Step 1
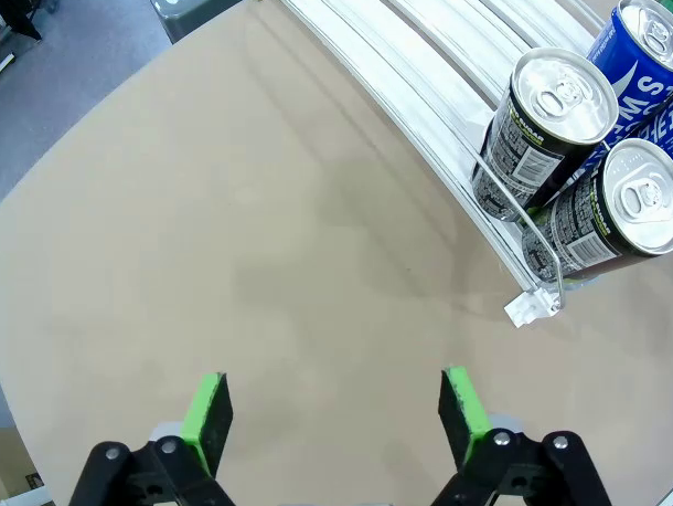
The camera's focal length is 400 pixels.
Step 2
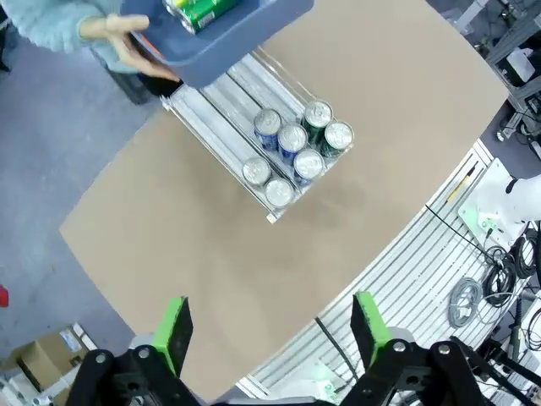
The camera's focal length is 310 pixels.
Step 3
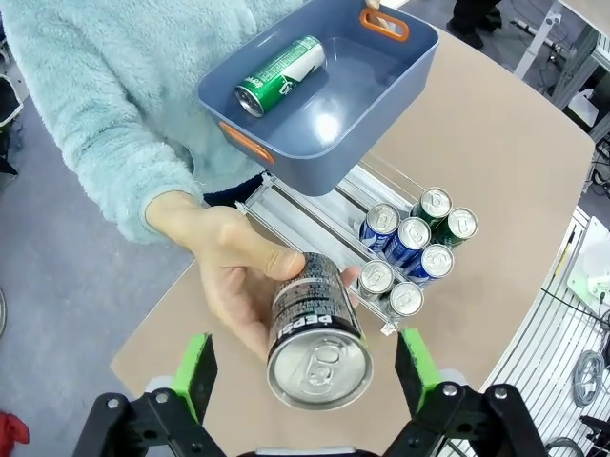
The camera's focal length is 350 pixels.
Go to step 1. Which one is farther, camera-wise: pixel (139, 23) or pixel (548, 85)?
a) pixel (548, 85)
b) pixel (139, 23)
b
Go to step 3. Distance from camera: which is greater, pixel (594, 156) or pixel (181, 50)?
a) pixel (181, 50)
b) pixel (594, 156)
b
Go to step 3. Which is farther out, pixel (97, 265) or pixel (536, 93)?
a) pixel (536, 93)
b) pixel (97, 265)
b
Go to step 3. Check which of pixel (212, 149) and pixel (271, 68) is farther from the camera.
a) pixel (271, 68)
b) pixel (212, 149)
b
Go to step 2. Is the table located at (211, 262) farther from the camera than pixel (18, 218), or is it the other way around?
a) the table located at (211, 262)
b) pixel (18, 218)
b
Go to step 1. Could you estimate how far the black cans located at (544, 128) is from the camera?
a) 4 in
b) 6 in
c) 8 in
b
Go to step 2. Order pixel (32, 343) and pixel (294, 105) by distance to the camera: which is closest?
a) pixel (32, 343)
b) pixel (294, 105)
b
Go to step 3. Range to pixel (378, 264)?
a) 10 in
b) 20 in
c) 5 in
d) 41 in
b
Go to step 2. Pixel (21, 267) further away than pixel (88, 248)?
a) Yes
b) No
a
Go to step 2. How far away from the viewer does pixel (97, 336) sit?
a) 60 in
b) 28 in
a
